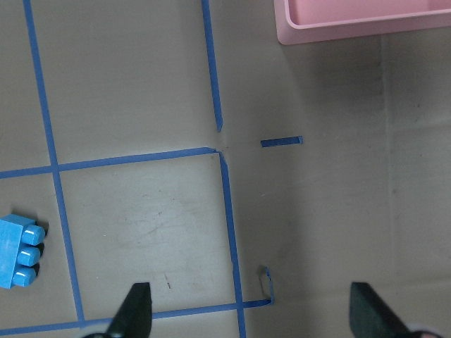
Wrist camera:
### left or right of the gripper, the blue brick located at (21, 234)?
Left

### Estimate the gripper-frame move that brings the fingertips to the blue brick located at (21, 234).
299mm left / 63mm down / 282mm forward

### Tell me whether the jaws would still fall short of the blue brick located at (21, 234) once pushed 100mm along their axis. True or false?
True

